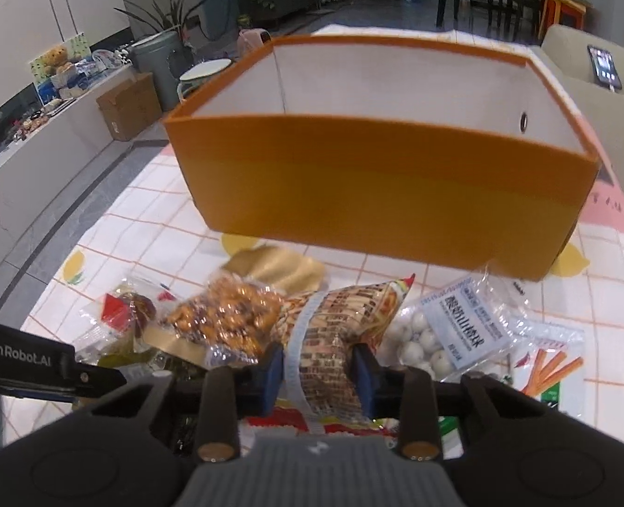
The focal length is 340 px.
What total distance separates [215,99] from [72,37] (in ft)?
5.87

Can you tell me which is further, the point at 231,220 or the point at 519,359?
the point at 231,220

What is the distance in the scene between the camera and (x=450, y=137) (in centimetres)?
17.5

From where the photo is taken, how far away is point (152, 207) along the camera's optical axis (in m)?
0.35

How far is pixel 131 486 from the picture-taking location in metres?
0.04

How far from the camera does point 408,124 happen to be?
0.583 ft

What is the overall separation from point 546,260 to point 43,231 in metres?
1.50

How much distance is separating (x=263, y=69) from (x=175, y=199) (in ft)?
0.57

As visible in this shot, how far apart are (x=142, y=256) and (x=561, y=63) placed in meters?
1.01

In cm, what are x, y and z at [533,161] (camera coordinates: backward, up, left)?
(-16.5, 5.4, -12.5)

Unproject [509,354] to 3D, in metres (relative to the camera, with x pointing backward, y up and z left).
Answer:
(-0.182, -0.060, -0.120)

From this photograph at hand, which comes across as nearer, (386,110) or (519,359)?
(519,359)

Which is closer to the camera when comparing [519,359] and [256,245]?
[519,359]

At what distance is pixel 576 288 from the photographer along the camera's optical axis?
0.22 meters

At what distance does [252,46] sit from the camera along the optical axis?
5.845ft

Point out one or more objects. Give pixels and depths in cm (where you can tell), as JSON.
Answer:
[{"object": "brick-patterned snack bag", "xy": [334, 328], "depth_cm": 13.6}, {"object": "open orange box", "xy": [385, 189], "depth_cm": 21.6}, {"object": "phone", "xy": [604, 68]}]

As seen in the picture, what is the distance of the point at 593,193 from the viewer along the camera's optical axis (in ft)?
0.94

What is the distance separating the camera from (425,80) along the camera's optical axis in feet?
1.11
